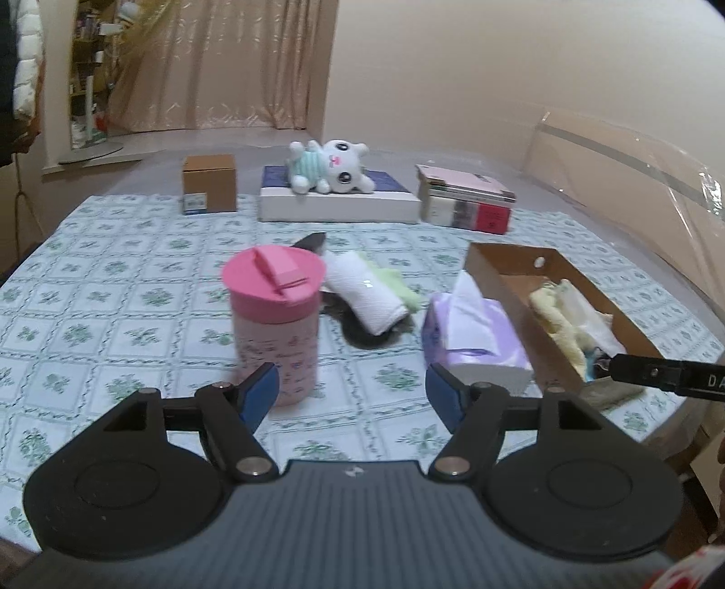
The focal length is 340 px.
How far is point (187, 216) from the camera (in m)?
0.662
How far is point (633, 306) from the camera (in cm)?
60.1
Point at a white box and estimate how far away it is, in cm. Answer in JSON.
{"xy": [389, 205], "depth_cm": 72.9}
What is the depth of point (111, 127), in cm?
166.4
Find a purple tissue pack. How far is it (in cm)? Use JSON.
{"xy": [507, 369], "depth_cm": 30.6}
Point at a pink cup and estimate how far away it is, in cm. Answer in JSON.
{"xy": [273, 283], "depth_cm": 26.6}
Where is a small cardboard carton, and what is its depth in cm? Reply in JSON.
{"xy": [210, 176], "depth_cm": 65.5}
